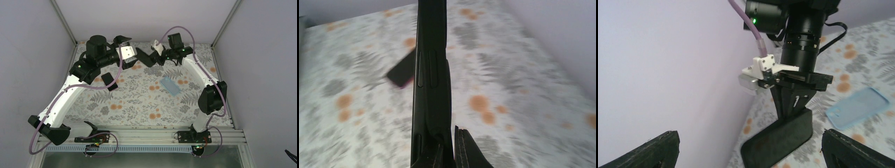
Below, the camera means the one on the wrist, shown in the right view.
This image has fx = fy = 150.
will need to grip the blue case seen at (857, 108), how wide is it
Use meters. Best guess: 0.084 meters.
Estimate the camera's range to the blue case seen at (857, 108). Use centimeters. The camera is 44.4 centimeters from the blue case seen at (857, 108).
